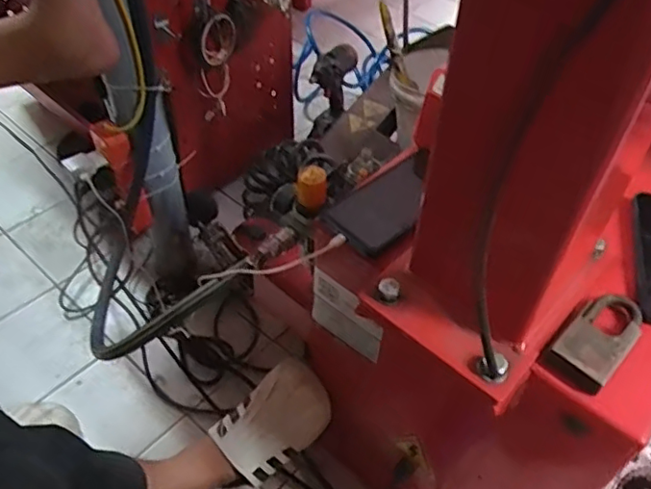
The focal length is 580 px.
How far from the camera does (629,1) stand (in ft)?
0.894

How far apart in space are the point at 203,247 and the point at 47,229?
1.129 feet

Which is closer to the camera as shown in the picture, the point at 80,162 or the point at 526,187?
the point at 526,187

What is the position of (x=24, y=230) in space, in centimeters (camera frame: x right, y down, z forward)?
(-60.3, -2.8, 120.4)

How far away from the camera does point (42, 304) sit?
111.3 centimetres

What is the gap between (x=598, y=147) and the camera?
1.043 feet

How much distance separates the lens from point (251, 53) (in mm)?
1138

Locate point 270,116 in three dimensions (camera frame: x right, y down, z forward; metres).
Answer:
(-0.121, -0.283, 1.306)

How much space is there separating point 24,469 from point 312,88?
125.0cm

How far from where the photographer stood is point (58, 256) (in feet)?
3.902

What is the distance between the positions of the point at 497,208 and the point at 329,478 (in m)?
0.712

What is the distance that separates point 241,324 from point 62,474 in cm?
61.8

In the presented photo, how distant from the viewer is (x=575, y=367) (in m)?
0.455

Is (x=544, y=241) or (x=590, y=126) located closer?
(x=590, y=126)

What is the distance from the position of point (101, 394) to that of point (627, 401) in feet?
2.743

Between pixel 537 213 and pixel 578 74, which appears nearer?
pixel 578 74

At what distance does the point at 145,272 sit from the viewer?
3.867 feet

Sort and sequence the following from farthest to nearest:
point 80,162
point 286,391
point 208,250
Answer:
point 208,250
point 80,162
point 286,391

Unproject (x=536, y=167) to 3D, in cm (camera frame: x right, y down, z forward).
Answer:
(12.0, -4.4, 32.6)

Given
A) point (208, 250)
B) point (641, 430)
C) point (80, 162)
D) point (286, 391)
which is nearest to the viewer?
point (641, 430)

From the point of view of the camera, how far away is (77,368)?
1.025 metres

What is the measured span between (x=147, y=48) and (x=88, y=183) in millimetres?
223

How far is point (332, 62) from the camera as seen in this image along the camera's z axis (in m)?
1.312
